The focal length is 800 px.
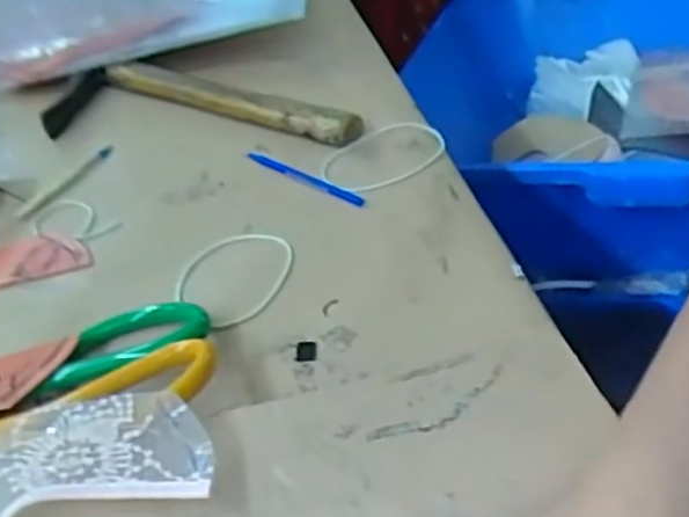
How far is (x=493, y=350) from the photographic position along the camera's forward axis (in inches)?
13.40

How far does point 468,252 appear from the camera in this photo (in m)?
0.424

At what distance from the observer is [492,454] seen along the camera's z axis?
0.297 m

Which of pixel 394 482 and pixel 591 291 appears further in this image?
pixel 591 291

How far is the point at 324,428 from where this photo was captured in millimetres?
318

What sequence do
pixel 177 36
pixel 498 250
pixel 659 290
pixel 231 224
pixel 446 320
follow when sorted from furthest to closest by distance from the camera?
pixel 659 290
pixel 177 36
pixel 231 224
pixel 498 250
pixel 446 320

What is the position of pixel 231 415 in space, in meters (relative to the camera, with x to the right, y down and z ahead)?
(-0.046, 0.064, 0.328)

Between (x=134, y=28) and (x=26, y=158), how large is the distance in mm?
134

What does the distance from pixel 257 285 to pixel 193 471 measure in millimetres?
146

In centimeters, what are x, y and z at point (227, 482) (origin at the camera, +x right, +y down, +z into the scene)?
(-4.4, 8.5, 30.2)

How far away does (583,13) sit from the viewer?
3.511 feet

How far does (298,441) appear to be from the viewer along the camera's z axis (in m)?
0.314

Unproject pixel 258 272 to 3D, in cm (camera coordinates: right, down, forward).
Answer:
(-4.6, 0.8, 43.2)

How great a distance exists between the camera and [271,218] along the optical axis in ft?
1.536

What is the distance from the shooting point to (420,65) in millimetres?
970

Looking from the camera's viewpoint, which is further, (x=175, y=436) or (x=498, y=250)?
(x=498, y=250)

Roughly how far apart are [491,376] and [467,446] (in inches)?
1.50

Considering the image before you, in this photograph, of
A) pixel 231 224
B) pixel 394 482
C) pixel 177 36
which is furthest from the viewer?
pixel 177 36

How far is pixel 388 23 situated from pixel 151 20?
579mm

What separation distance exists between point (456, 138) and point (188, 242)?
0.649 m

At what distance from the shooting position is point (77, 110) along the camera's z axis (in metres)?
0.584

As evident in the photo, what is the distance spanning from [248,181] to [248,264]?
82mm
